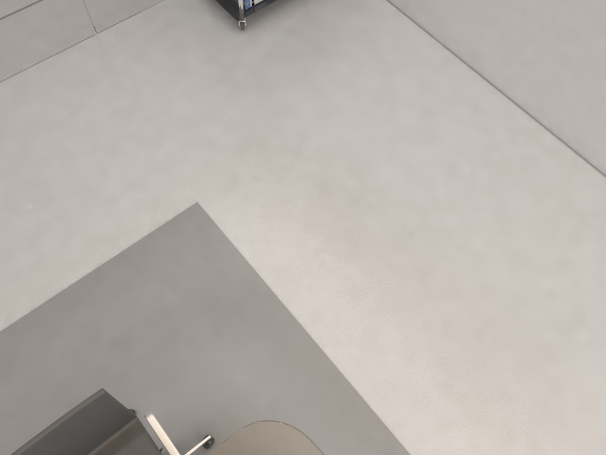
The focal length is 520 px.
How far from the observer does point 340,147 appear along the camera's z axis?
333 cm

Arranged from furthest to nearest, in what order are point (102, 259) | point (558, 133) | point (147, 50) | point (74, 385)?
point (147, 50)
point (558, 133)
point (102, 259)
point (74, 385)

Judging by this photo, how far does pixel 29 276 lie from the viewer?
9.41 ft

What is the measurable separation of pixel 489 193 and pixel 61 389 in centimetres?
262

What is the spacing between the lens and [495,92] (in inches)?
141

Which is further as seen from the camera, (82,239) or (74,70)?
(74,70)

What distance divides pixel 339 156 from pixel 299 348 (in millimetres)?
1233

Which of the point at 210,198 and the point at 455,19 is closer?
the point at 210,198

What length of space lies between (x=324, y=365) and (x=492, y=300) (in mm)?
1006

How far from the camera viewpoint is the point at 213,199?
10.3 ft

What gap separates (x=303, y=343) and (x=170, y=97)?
1844 millimetres

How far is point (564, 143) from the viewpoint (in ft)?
11.2

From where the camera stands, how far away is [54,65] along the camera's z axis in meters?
3.54

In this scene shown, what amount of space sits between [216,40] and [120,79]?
0.72 metres

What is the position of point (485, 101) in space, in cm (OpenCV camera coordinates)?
(123, -85, 354)

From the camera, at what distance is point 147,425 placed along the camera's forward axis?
2.55 m

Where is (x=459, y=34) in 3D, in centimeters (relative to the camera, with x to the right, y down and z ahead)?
(107, -132, 358)

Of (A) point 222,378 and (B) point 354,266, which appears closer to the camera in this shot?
(A) point 222,378

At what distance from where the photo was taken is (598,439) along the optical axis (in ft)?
8.53

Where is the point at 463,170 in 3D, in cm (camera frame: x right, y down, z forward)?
(100, -35, 328)

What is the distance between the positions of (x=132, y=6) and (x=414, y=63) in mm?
2027

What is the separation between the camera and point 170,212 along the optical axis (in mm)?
3075

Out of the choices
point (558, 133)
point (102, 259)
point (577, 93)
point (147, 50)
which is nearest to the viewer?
point (102, 259)
